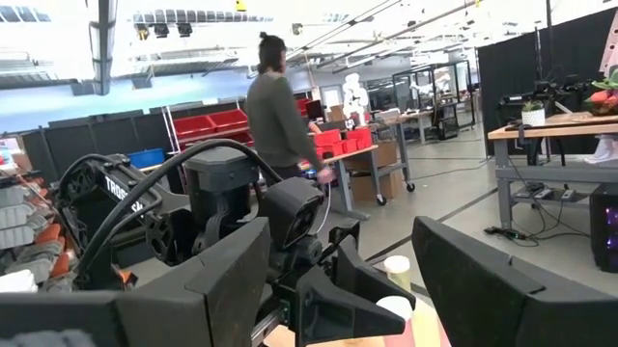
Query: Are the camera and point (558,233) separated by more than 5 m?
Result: No
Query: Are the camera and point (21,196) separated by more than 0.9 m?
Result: Yes
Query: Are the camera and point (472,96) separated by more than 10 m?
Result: No
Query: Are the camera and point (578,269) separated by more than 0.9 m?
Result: Yes
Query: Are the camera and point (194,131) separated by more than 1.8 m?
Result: Yes
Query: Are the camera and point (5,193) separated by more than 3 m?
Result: No
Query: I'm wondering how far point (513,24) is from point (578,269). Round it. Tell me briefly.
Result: Just about 4.3 m.
